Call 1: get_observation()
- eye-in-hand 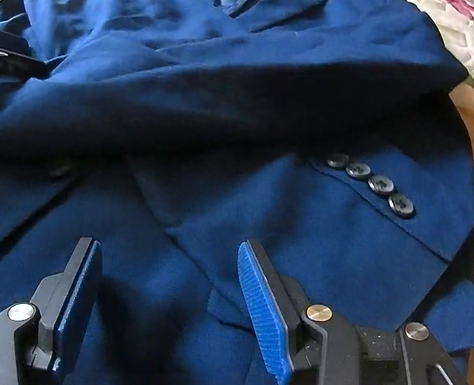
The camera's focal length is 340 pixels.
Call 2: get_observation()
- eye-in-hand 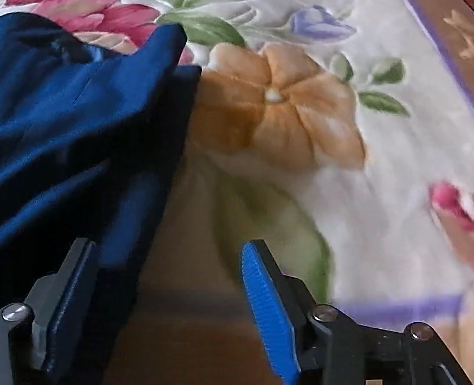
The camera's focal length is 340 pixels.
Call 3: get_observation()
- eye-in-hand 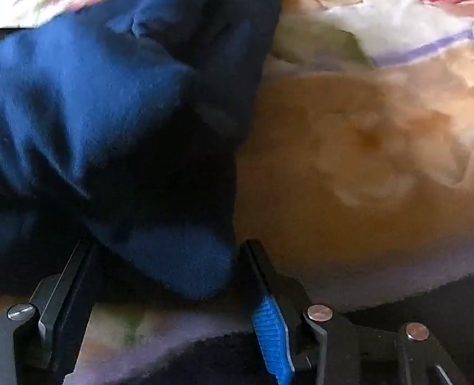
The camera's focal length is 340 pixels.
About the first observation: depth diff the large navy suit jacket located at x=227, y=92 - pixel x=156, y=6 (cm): -11.7
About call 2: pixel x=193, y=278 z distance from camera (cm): 18.3
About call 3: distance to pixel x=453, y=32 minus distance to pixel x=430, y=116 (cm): 5.7
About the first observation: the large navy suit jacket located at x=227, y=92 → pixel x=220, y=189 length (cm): 4.8
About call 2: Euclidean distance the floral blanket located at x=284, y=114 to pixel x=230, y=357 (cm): 18.6
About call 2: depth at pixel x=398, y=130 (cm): 29.3
